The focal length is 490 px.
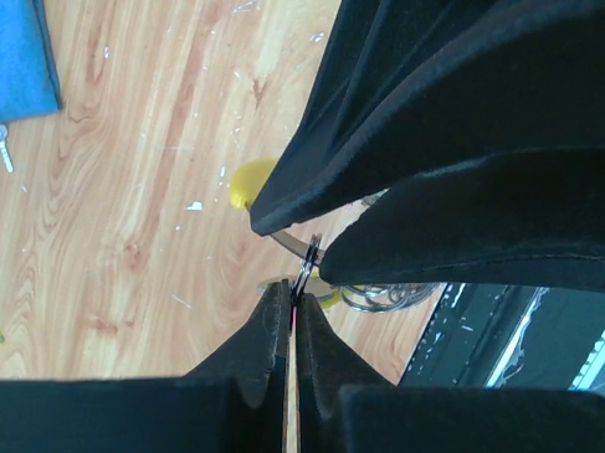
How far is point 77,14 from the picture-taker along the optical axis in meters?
0.436

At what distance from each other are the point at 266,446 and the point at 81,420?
0.96 inches

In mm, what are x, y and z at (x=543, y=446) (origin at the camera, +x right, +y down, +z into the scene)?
(16, 15, 32)

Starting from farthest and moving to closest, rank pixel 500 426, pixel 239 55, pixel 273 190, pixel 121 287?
pixel 121 287 > pixel 239 55 > pixel 273 190 > pixel 500 426

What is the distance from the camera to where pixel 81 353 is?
0.504 meters

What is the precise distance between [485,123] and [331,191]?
0.040 metres

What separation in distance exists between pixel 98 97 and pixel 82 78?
23 mm

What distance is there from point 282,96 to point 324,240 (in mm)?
125

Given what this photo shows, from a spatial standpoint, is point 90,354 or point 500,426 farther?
point 90,354

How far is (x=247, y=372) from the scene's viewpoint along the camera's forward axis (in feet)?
0.265

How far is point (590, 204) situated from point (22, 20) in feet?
1.609

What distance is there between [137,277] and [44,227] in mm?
115

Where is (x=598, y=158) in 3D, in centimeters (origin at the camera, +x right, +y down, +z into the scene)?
(5.2, -1.2, 8.5)

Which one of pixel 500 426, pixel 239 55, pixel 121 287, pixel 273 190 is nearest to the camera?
pixel 500 426

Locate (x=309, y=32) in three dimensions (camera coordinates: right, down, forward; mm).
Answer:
(6, -154, 388)

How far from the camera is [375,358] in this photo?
1.385 feet

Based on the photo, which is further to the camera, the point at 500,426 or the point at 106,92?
the point at 106,92

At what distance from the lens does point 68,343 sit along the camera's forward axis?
1.661ft

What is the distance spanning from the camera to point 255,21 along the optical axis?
1.304 feet

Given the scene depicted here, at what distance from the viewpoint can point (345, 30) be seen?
0.111 m

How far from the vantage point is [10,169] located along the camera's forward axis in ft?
1.588

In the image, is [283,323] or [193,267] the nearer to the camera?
[283,323]

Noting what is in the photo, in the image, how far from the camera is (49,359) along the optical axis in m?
0.517
